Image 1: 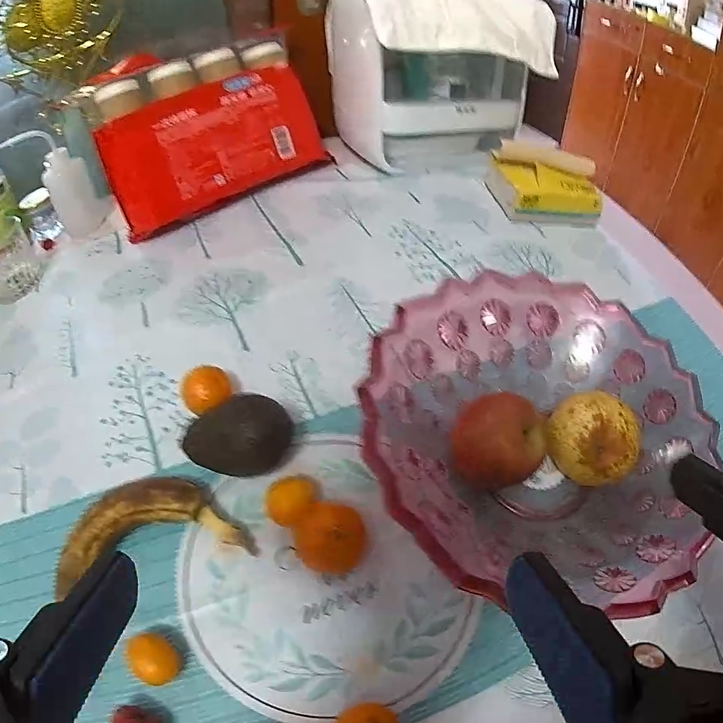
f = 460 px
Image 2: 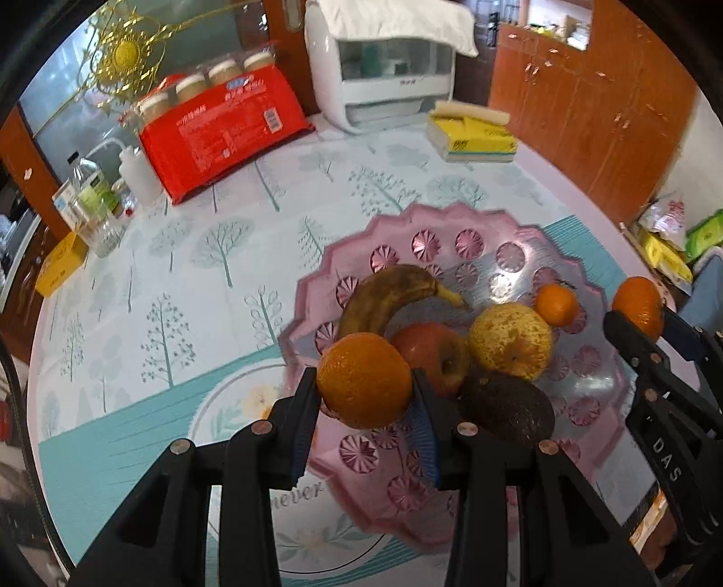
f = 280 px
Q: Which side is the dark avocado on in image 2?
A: right
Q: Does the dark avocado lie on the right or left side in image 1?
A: left
